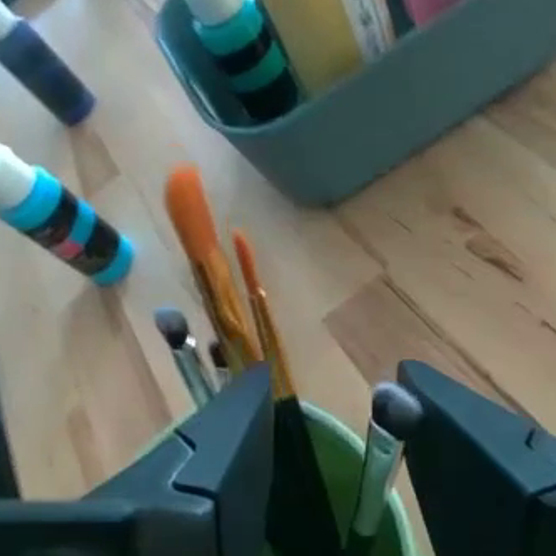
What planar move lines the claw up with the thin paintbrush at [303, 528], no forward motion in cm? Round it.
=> 1 cm to the left, 4 cm down
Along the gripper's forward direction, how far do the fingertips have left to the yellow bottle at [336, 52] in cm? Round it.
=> 16 cm
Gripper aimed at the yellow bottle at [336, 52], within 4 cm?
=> no
